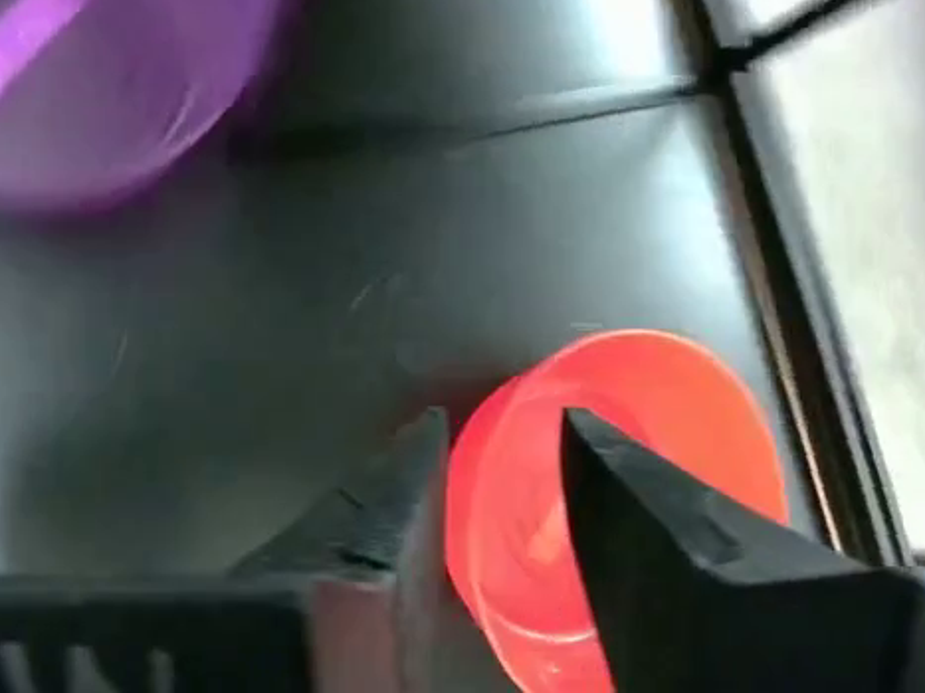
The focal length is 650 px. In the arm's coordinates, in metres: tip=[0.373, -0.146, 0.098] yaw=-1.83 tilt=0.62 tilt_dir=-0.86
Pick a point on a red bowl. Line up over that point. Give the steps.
Red bowl: at (678, 420)
Going straight down, the gripper lands at: (362, 440)
Offset right in the picture ≈ 0.101 m
Offset up in the picture ≈ 0.007 m
Picture right, in the arm's axes = (cos(yaw), sin(yaw)) = (cos(-1.83), sin(-1.83)) = (-0.256, -0.967)
Picture up, in the arm's axes = (-sin(yaw), cos(yaw)) = (0.967, -0.256)
Move = offset right · picture right + offset up · picture up = 0.101 · (-0.256, -0.967) + 0.007 · (0.967, -0.256) = (-0.019, -0.099) m
Target = tip + move = (0.373, -0.146) + (-0.019, -0.099) = (0.354, -0.245) m
Length of the move = √((-0.019)² + (-0.099)²) = 0.101 m
Already lined up (within 0.02 m)? 0.101 ≥ 0.02, so no
